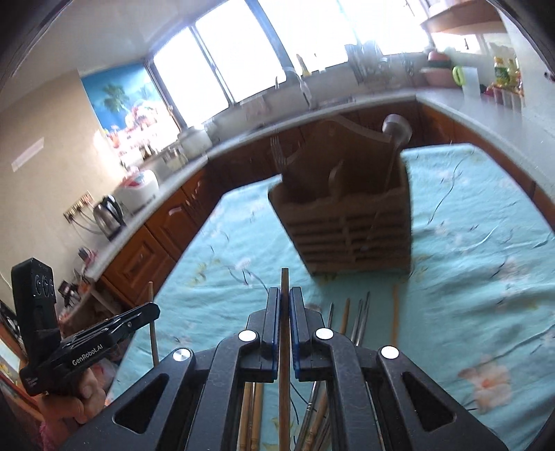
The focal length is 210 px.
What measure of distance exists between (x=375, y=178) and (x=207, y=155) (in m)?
1.513

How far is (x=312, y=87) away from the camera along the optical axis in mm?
1335

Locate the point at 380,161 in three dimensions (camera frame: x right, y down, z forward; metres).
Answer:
(0.106, -0.083, 0.203)

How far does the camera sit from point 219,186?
59.33 inches

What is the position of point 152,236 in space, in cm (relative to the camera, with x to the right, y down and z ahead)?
(-69.4, -1.1, 99.1)

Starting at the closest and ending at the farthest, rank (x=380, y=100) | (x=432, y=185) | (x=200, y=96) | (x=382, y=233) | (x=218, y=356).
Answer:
(x=218, y=356)
(x=382, y=233)
(x=432, y=185)
(x=380, y=100)
(x=200, y=96)

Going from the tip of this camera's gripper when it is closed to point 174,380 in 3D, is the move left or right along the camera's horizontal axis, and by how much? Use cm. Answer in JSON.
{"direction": "left", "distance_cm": 3.4}

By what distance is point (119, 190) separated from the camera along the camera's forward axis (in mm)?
969

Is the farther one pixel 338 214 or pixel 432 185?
pixel 432 185

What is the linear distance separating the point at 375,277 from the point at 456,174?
0.297m

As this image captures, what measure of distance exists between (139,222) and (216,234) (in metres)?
0.721

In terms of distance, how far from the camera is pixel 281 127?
3.756 feet

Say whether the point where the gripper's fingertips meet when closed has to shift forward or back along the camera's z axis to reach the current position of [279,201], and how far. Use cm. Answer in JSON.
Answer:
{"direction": "forward", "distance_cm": 10.1}

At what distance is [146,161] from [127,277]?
112.1 centimetres

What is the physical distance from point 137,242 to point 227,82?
168.6 centimetres

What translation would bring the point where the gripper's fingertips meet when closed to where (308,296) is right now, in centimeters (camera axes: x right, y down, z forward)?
(3.3, 4.0, 14.0)

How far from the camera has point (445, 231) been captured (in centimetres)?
24.1

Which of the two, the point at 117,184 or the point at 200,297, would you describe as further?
the point at 117,184

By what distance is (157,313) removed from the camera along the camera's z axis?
0.179 m

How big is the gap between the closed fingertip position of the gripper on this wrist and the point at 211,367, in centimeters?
7.7

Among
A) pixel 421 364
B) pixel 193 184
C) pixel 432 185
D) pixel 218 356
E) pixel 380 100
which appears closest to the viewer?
pixel 218 356

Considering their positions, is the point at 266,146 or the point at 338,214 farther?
the point at 266,146

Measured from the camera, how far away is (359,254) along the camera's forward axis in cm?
23.8

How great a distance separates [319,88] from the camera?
132.4 cm

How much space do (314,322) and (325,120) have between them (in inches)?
8.23

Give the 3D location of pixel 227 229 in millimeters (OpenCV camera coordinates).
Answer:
(-131, -21, 504)

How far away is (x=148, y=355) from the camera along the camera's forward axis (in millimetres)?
284
